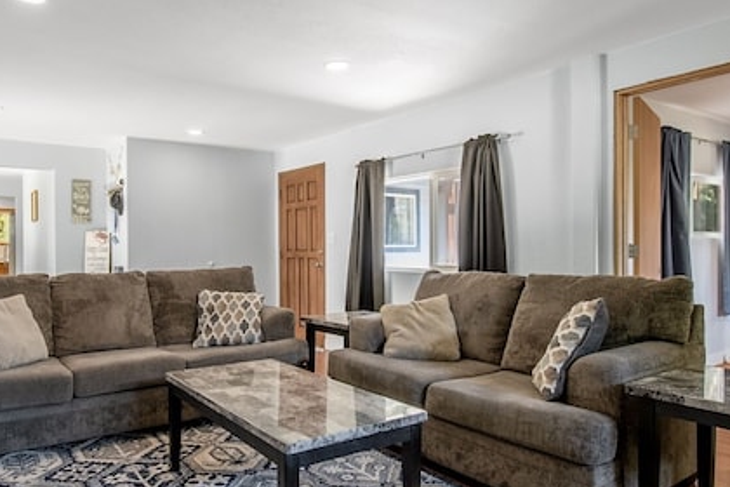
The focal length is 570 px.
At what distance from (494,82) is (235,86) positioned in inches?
72.3

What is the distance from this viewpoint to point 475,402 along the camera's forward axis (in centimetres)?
249

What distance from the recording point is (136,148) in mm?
5865

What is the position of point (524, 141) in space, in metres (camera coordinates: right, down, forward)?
(1.10, -0.71, 4.11)

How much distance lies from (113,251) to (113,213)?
1.40 feet

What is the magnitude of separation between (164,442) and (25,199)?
23.1 feet

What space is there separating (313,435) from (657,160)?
3175 millimetres

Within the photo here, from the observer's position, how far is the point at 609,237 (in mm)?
3646

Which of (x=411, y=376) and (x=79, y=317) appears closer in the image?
(x=411, y=376)

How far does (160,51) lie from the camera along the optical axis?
3292 millimetres

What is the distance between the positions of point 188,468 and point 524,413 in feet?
5.25

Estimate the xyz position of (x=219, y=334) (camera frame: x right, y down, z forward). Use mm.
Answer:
(-977, 612, 3734)

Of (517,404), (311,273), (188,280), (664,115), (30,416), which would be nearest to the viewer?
(517,404)

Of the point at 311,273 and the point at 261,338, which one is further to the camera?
the point at 311,273

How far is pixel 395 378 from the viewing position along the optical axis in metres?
2.93

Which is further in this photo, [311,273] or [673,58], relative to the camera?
[311,273]

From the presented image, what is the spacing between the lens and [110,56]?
11.0 ft

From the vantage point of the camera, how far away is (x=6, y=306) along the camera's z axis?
3103 mm

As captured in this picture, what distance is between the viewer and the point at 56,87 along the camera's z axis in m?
3.95

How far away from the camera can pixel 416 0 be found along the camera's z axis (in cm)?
272

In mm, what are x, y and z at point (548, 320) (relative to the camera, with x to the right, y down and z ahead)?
(915, 393, 2944)

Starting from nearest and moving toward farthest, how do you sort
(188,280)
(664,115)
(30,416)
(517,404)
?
(517,404) → (30,416) → (188,280) → (664,115)

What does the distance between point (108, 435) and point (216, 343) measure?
887mm
